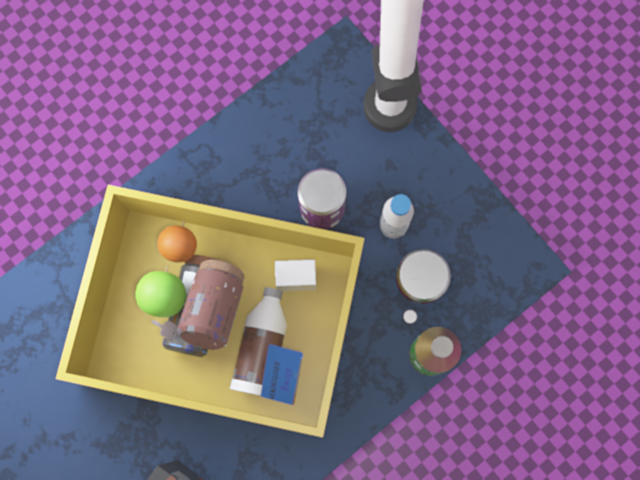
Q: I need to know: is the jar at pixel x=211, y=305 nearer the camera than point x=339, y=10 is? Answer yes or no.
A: yes
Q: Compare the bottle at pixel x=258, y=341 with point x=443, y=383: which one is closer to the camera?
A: bottle at pixel x=258, y=341
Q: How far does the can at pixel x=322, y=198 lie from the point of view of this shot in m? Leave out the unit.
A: 1.37
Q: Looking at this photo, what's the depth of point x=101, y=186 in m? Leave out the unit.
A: 2.21
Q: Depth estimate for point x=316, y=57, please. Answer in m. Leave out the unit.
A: 1.53
